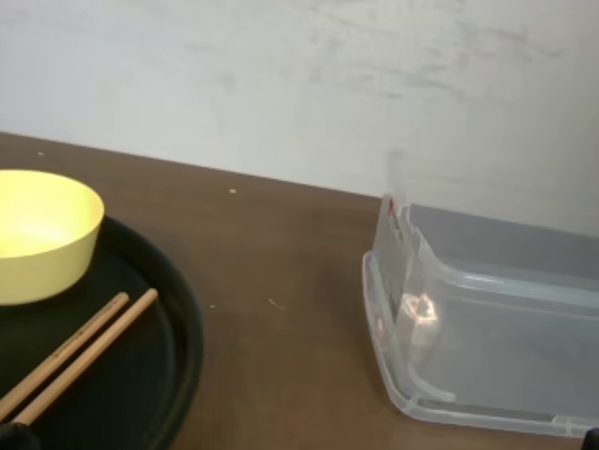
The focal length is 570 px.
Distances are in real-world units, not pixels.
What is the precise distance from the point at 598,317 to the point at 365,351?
0.151 meters

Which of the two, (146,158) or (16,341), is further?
(146,158)

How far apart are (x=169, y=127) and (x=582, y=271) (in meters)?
0.433

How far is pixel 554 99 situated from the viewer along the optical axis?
1.900 feet

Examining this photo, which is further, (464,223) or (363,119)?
(363,119)

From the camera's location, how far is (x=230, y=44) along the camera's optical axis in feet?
1.854

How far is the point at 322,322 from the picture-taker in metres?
0.409

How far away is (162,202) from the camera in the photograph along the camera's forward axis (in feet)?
1.747

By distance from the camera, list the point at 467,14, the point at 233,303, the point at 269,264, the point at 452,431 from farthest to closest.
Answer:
the point at 467,14 → the point at 269,264 → the point at 233,303 → the point at 452,431

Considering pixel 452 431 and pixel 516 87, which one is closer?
pixel 452 431

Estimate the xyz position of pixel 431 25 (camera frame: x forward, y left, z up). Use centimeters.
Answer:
(55.1, -12.8, 19.3)

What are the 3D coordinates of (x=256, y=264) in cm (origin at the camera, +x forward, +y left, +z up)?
(46.4, 3.6, -3.3)

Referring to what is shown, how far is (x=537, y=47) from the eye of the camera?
0.557 metres

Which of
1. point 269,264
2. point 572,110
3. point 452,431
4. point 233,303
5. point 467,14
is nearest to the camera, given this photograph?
point 452,431

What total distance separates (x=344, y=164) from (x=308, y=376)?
312 mm

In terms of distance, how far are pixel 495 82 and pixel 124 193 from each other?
0.383 metres

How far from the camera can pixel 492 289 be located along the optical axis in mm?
286

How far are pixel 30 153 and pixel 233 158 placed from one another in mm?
206

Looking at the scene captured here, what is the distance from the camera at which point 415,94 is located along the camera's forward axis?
22.88 inches

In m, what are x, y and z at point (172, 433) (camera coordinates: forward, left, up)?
(0.269, 0.061, -0.101)

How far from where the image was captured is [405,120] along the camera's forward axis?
594 millimetres

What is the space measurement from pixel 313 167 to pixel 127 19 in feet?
0.780

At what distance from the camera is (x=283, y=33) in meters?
0.559
